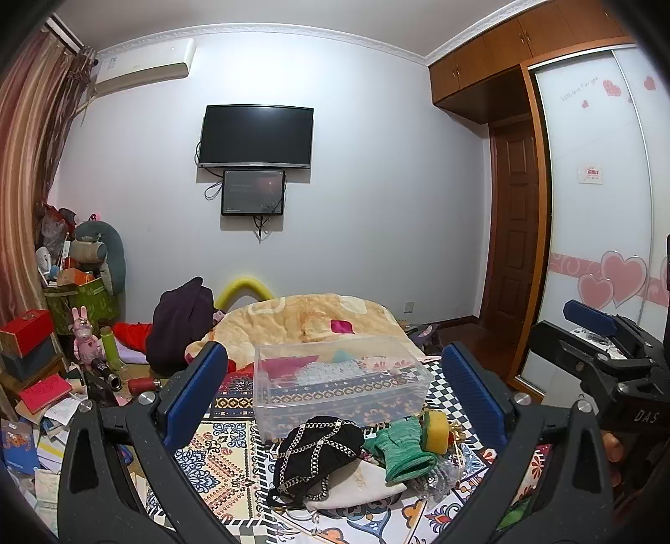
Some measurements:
Of the point at [258, 55] and the point at [207, 319], the camera is farther from the point at [258, 55].
Along the camera's viewing axis, the point at [253, 232] is 1.61 m out.
The estimated depth of the point at [257, 68] from the camera is 1.37 m.
Looking at the point at [508, 162] and the point at [171, 217], the one further back is the point at [508, 162].
